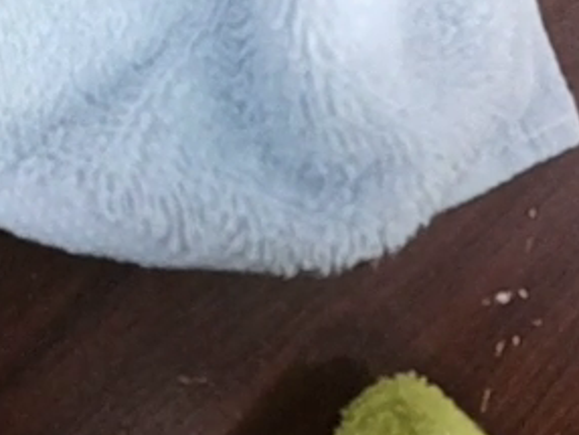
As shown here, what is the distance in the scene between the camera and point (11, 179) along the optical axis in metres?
0.07

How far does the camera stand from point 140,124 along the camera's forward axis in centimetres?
7.4

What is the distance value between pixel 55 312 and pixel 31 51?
30 millimetres

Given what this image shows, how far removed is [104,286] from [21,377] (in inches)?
0.59

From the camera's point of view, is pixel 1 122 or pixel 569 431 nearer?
pixel 1 122

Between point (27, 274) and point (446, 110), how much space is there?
54 millimetres

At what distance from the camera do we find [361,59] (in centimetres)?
7.4

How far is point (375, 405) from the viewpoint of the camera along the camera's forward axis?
9.2cm

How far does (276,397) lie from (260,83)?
42mm

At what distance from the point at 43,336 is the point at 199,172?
0.088 ft

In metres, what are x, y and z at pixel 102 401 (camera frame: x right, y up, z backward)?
(-0.023, -0.022, -0.080)

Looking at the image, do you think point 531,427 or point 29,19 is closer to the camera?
point 29,19

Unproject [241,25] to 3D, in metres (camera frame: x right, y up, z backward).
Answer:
(-0.006, 0.023, -0.080)

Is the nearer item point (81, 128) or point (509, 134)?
point (81, 128)

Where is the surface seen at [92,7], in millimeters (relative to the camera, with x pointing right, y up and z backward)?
(-24, 25, -78)

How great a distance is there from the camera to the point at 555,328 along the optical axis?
0.12 m

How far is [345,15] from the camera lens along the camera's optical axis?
7.2 centimetres

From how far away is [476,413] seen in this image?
4.28 inches

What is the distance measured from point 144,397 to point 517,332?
6.7 cm

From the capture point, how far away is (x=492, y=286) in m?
0.11

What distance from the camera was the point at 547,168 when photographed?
0.12 m
